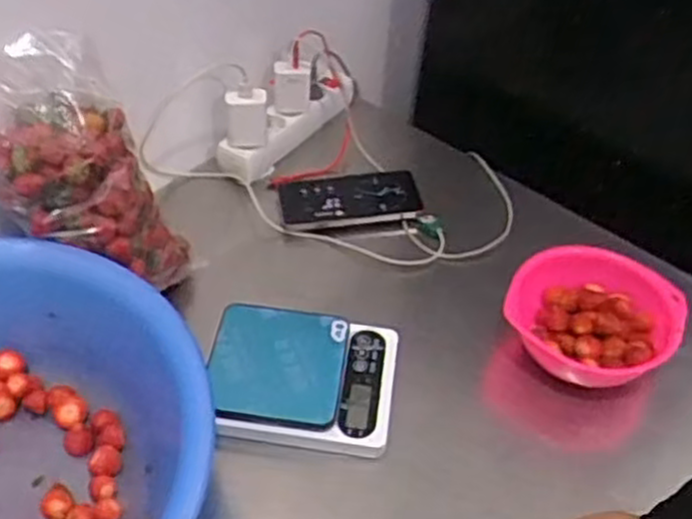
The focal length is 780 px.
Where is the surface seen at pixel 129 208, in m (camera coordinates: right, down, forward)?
(-0.200, -0.047, 0.716)

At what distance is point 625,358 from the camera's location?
735mm

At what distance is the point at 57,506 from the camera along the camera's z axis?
2.031 ft

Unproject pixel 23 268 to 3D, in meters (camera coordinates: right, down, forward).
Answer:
(-0.286, 0.008, 0.683)

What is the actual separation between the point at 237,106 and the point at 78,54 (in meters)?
0.255

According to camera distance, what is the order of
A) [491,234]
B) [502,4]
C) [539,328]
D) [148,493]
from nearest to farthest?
[148,493] < [539,328] < [491,234] < [502,4]

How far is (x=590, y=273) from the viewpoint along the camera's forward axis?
31.20 inches

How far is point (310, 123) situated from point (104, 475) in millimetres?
524

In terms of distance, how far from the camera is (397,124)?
3.659ft

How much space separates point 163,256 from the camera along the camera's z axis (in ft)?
2.517

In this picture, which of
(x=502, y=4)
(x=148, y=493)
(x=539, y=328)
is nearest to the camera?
(x=148, y=493)

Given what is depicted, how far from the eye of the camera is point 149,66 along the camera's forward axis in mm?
1069

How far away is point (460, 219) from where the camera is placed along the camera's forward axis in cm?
91.2

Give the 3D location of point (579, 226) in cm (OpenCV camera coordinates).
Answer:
(27.7, -3.9, 94.0)

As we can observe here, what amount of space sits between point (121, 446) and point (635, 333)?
49.4 cm

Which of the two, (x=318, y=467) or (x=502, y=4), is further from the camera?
(x=502, y=4)

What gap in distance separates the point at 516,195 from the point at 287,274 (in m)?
0.300

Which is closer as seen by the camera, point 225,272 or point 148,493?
point 148,493

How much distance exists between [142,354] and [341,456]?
19.6 centimetres

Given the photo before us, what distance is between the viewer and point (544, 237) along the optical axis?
0.914 metres

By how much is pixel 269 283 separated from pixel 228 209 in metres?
0.111

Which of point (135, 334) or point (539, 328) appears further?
point (539, 328)

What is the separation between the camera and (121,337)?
678 millimetres
